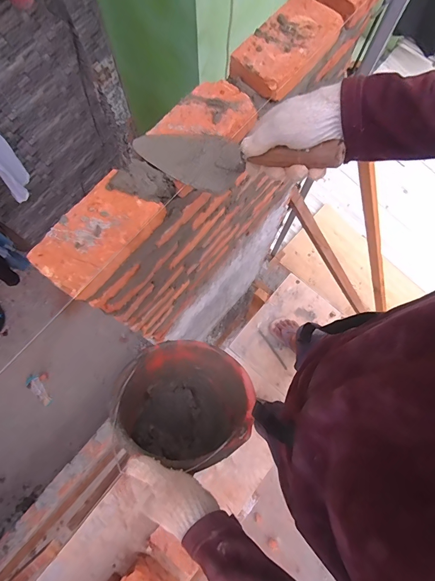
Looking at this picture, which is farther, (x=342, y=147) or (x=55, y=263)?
(x=55, y=263)

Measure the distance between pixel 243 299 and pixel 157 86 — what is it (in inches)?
58.34

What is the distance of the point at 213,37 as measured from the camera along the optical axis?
1.40m

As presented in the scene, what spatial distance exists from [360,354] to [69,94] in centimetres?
224.2

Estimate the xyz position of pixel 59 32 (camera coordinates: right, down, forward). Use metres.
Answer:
(-0.778, -1.262, 1.628)

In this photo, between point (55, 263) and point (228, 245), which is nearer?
point (55, 263)

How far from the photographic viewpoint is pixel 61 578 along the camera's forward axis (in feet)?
3.64

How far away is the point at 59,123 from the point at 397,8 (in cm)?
186.0

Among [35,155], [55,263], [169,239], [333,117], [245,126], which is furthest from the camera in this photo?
[35,155]

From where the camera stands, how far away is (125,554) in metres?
1.15

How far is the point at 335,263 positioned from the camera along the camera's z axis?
69.25 inches

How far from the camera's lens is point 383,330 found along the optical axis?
0.29m

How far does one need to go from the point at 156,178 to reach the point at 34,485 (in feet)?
8.33

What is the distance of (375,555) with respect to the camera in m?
0.18

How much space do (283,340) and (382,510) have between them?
1130mm

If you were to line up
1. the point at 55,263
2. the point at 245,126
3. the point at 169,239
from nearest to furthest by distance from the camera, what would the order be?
1. the point at 55,263
2. the point at 245,126
3. the point at 169,239

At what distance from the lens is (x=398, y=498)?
0.614 feet

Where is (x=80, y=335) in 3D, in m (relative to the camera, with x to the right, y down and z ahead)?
(-1.016, 0.330, 2.454)

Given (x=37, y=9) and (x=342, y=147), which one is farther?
(x=37, y=9)

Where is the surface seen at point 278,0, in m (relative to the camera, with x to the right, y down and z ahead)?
(0.318, -1.516, 1.737)

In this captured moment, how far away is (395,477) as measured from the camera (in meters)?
0.20

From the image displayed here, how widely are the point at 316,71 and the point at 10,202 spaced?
2.01 metres

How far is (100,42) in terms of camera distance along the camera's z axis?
172.9cm
